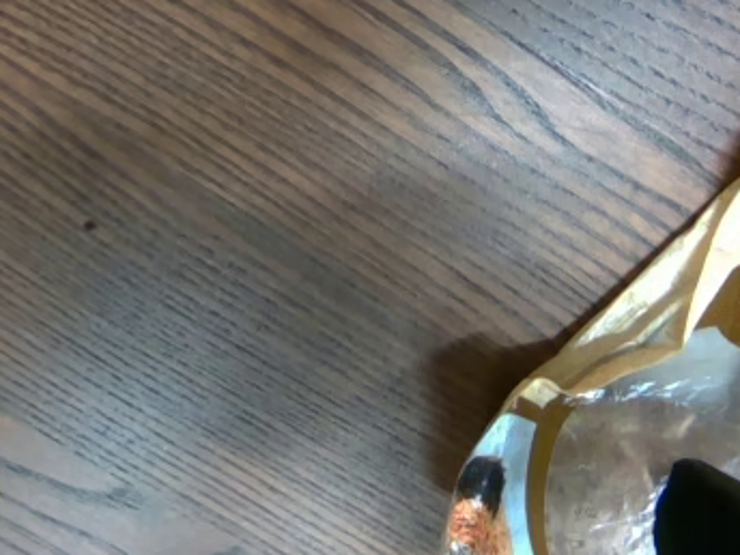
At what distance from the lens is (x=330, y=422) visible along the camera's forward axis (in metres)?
0.203

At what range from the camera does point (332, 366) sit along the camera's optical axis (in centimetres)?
19.9

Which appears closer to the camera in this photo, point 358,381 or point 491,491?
point 491,491

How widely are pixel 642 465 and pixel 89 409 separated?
0.149m

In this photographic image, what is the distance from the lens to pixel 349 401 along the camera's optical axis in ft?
0.661

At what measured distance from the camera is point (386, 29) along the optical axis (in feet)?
0.571

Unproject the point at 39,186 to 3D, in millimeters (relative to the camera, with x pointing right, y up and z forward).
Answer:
(-90, 25, 183)

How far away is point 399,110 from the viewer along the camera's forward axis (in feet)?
0.589

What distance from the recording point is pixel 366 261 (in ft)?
0.624

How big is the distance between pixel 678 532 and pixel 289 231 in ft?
0.394

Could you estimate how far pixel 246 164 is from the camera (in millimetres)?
182

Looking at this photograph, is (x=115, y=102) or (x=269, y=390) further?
(x=269, y=390)

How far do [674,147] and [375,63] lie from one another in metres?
0.079

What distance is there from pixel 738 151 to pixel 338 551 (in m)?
0.158

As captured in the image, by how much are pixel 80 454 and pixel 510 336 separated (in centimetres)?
13.1

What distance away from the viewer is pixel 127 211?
18.5 cm

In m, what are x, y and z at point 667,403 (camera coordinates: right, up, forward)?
(0.072, -0.030, 0.176)

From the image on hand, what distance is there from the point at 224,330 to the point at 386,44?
8.9cm

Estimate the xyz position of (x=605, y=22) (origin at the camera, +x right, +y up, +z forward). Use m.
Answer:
(0.058, 0.063, 0.175)

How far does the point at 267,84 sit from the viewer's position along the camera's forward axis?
0.581 ft

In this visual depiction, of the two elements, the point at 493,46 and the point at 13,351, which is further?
the point at 13,351
